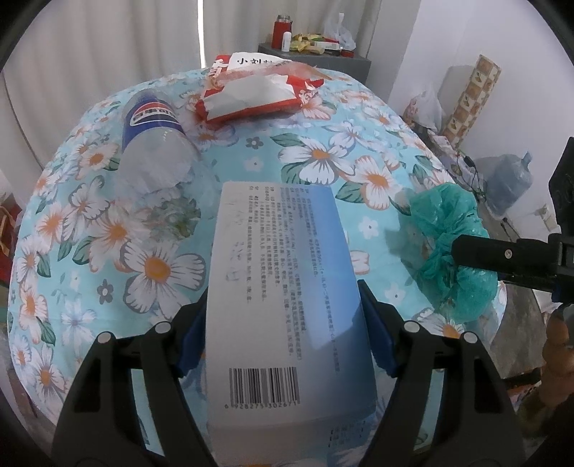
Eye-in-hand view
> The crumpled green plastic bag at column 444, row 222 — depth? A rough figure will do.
Somewhere near 0.13 m.
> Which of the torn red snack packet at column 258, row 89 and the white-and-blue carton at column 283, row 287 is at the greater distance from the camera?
That would be the torn red snack packet.
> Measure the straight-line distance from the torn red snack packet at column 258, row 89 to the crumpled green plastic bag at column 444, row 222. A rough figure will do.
It's about 0.21 m.
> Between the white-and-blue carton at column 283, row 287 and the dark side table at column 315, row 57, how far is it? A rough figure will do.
About 1.06 m apart.
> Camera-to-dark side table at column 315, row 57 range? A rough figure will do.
About 0.78 m.
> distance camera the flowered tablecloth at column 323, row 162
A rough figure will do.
That's 0.20 m.
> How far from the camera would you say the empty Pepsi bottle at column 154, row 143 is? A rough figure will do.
It's about 0.13 m away.
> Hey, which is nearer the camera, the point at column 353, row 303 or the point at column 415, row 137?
Should be the point at column 353, row 303.
